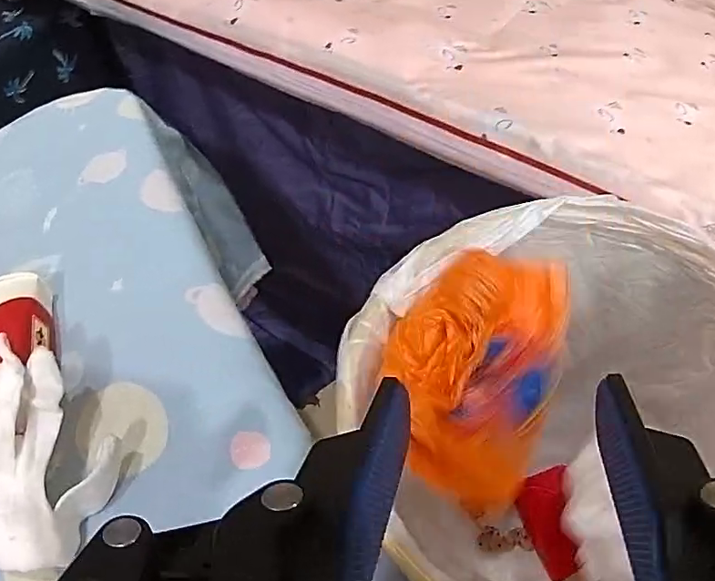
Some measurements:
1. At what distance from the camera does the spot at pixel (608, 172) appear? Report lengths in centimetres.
Roughly 30.5 cm.
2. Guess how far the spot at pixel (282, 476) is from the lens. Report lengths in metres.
It's 0.244 m away.
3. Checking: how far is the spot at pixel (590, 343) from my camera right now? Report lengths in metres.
Looks like 0.384 m.
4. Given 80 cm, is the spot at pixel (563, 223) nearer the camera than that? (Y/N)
Y
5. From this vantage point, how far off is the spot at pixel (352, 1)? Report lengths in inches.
The spot at pixel (352, 1) sits about 17.3 in away.
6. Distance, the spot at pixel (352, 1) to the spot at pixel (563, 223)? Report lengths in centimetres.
Close to 27.8 cm.
